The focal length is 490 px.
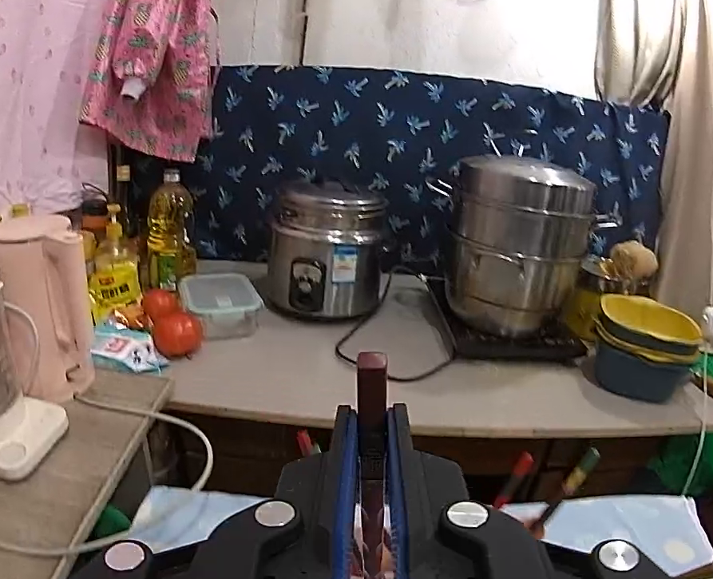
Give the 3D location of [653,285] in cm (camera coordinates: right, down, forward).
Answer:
(76.2, -1.1, 110.0)

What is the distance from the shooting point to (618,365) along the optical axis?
79.8 cm

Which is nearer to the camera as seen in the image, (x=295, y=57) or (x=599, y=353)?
(x=599, y=353)

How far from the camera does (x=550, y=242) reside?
829mm

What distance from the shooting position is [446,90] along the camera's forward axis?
1.083 metres

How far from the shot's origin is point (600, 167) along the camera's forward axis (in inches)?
43.52

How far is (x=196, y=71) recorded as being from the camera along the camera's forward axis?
0.974 m

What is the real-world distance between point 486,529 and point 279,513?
0.036 metres

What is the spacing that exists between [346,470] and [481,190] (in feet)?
2.673

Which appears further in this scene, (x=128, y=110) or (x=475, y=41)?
(x=475, y=41)

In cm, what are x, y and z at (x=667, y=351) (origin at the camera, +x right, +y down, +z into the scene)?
(54.4, 10.9, 73.2)

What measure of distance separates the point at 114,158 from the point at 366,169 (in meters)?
0.613

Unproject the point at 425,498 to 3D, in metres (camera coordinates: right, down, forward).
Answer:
(0.013, 0.039, 0.084)

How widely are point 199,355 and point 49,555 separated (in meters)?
0.488

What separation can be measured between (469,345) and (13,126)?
0.957 meters

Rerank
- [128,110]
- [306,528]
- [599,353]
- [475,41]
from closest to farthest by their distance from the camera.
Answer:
[306,528] → [599,353] → [128,110] → [475,41]

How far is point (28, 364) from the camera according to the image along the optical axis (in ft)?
1.798

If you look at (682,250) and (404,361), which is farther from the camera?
(682,250)

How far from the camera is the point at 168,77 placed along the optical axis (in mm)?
980

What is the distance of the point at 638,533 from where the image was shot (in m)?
0.516

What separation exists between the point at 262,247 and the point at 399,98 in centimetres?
51.3

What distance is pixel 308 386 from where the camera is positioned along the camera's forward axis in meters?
0.774

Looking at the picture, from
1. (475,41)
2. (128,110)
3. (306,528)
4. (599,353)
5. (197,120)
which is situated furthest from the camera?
(475,41)
